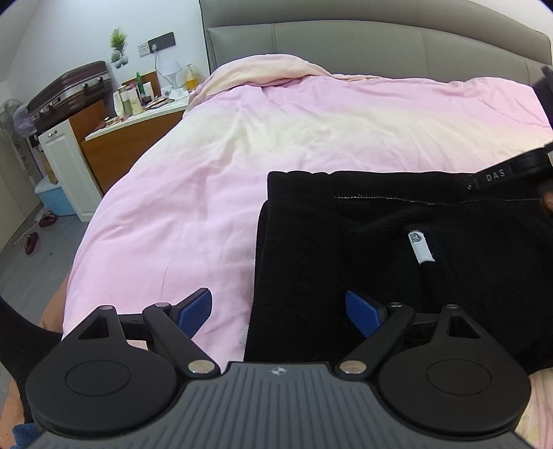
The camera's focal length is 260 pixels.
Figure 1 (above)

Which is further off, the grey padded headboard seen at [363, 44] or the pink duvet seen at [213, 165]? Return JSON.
{"answer": "grey padded headboard"}

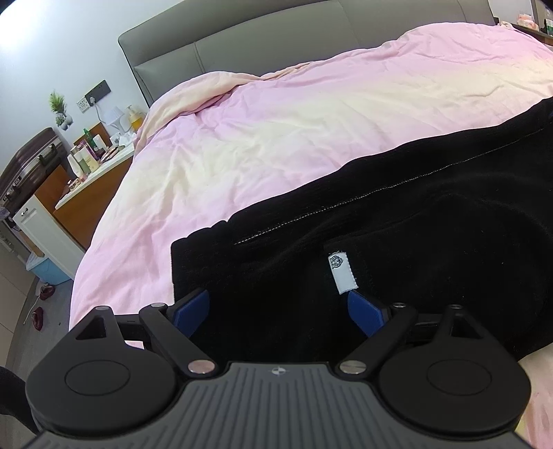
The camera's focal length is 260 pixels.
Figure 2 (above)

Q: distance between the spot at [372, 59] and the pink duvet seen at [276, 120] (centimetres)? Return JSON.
{"answer_cm": 41.1}

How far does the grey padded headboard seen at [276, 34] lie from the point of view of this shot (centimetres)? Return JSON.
{"answer_cm": 77.3}

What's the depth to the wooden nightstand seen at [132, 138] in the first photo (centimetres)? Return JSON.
{"answer_cm": 97.2}

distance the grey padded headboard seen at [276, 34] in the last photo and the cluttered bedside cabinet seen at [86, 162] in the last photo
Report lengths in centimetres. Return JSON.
{"answer_cm": 100.8}

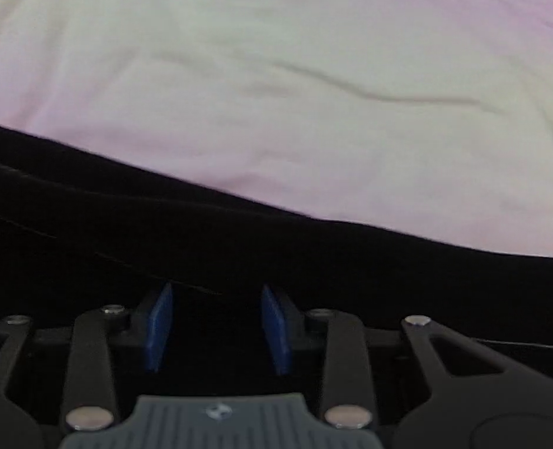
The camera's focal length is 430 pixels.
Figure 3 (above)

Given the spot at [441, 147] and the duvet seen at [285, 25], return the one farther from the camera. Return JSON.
{"answer": "duvet seen at [285, 25]"}

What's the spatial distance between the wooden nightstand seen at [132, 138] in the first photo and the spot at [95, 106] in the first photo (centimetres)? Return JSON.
{"answer_cm": 44.4}

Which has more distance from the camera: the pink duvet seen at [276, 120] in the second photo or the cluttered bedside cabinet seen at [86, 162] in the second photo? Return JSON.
{"answer": "cluttered bedside cabinet"}

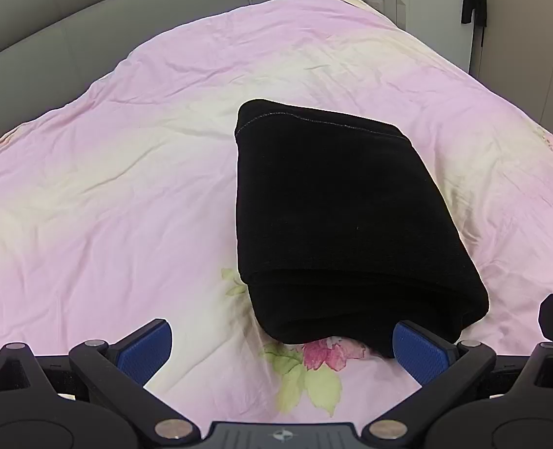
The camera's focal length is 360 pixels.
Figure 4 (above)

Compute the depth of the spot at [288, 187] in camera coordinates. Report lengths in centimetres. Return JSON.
{"answer_cm": 38.0}

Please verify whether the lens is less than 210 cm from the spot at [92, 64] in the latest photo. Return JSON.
{"answer": true}

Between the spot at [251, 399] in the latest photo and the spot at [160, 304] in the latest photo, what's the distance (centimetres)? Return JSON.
{"answer_cm": 15.4}

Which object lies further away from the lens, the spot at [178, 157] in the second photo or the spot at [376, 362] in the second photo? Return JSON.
{"answer": "spot at [178, 157] in the second photo"}

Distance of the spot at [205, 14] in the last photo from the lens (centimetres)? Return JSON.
{"answer_cm": 101.3}

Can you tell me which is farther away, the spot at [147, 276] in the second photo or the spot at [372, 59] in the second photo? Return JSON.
{"answer": "spot at [372, 59] in the second photo"}

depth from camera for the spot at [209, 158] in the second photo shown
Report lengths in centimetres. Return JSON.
{"answer_cm": 42.6}

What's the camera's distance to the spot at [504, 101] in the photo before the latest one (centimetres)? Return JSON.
{"answer_cm": 24.3}

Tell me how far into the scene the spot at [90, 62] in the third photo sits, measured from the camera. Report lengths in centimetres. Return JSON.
{"answer_cm": 22.8}

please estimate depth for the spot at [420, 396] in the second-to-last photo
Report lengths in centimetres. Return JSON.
{"answer_cm": 7.0}

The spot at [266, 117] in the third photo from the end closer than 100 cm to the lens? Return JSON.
{"answer": true}

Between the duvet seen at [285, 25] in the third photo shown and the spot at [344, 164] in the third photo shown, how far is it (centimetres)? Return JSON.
{"answer_cm": 11.7}

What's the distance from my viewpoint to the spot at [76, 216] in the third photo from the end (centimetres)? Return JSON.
{"answer_cm": 100.3}

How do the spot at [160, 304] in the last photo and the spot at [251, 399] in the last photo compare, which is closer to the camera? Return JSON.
{"answer": "spot at [251, 399] in the last photo"}

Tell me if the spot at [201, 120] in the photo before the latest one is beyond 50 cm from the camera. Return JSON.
{"answer": false}

